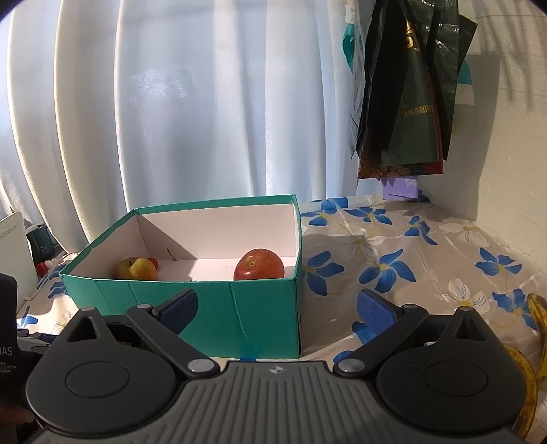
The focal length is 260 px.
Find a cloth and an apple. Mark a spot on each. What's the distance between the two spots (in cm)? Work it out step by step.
Cloth: pixel (439, 262), depth ≈ 35.2 cm
Apple: pixel (261, 262), depth ≈ 31.9 cm
Gap across the image ≈ 28.5 cm
Depth gap = 35.2 − 31.9 = 3.3 cm
Distance = √(gap across the image² + depth gap²) = √(28.5² + 3.3²) = 28.7 cm
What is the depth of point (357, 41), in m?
0.329
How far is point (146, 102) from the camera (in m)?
0.437
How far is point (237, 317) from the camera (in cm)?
21.5
